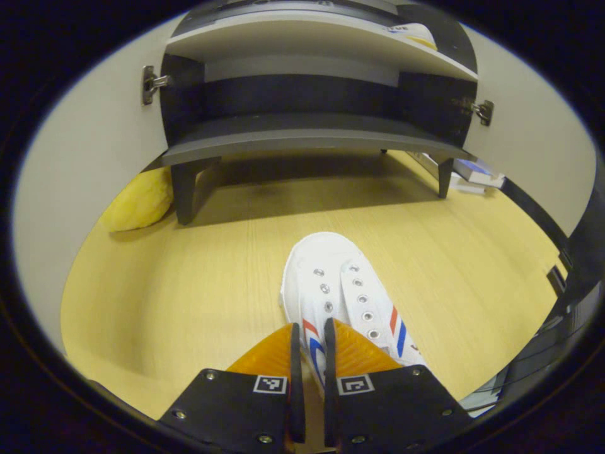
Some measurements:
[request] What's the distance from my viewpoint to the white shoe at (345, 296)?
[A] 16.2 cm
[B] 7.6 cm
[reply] A
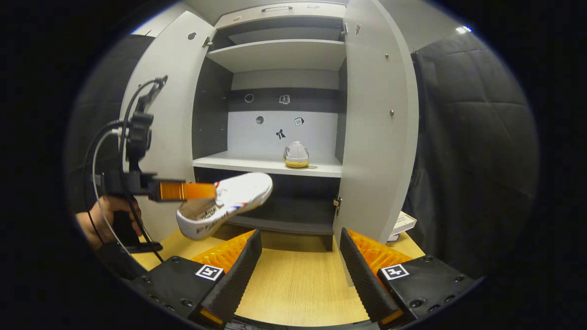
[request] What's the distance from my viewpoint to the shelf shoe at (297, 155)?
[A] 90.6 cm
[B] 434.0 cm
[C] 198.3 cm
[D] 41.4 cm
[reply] D
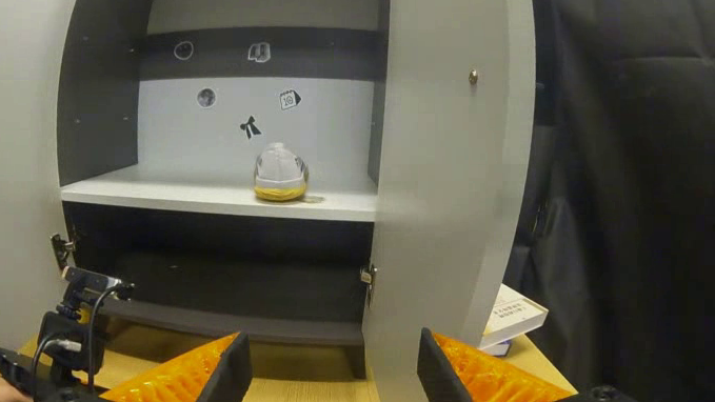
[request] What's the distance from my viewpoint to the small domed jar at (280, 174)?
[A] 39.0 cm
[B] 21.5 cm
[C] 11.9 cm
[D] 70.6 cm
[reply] A
